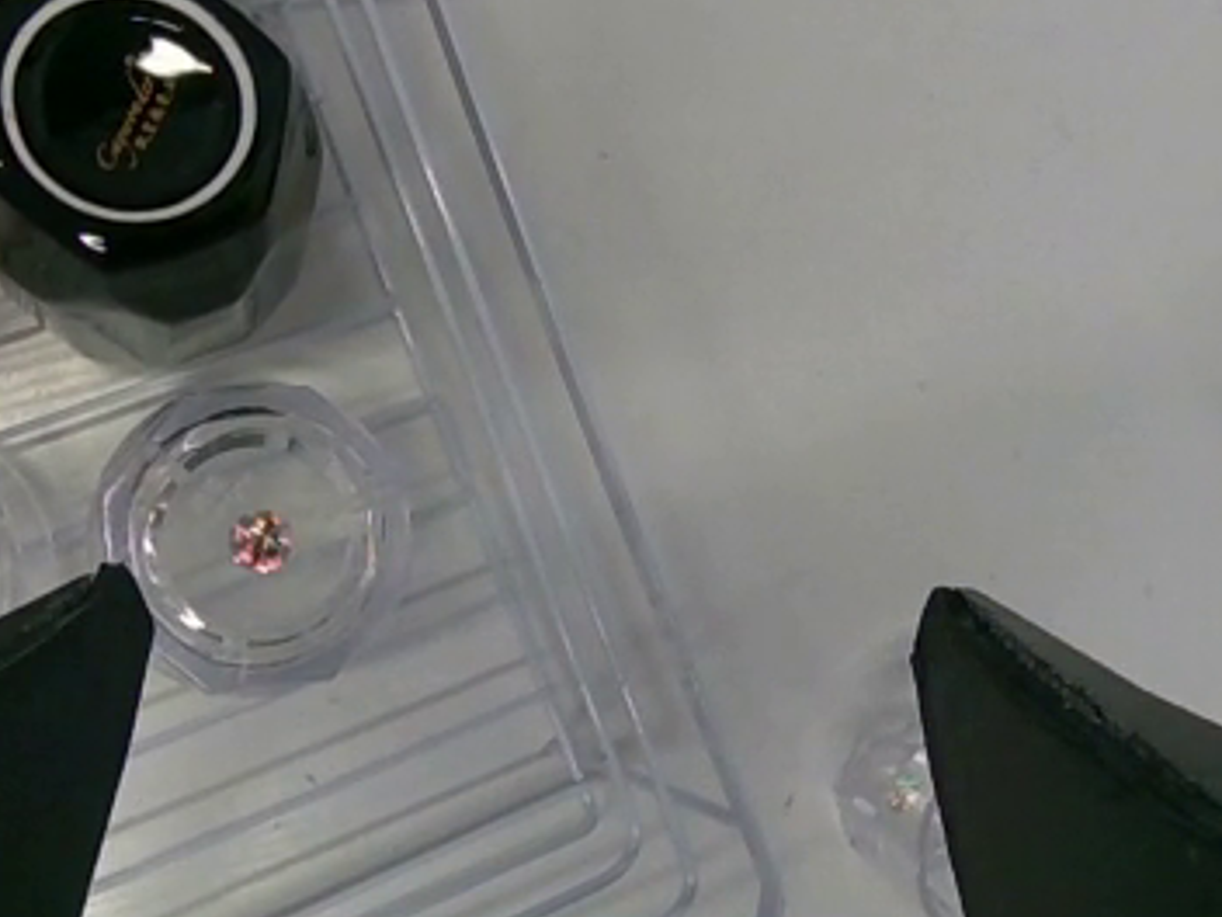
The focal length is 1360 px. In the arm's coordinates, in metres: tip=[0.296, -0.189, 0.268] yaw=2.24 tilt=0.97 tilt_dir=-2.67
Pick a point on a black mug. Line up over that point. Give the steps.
Black mug: at (126, 137)
Going straight down, the gripper lands at: (372, 570)
Gap right in the picture: about -0.051 m
Gap up in the picture: about 0.084 m
Picture right, in the arm's axes = (cos(yaw), sin(yaw)) = (cos(2.24), sin(2.24)) = (-0.620, 0.784)
Picture up, in the arm's axes = (-sin(yaw), cos(yaw)) = (-0.784, -0.620)
Move = gap right * picture right + gap up * picture up = -0.051 * (-0.620, 0.784) + 0.084 * (-0.784, -0.620) = (-0.034, -0.092) m
Goal = tip + move = (0.296, -0.189) + (-0.034, -0.092) = (0.262, -0.281) m
Distance to move = sqrt((-0.034)^2 + (-0.092)^2) = 0.098 m
Lined up already (within 0.02 m)? 0.098 >= 0.02, so no
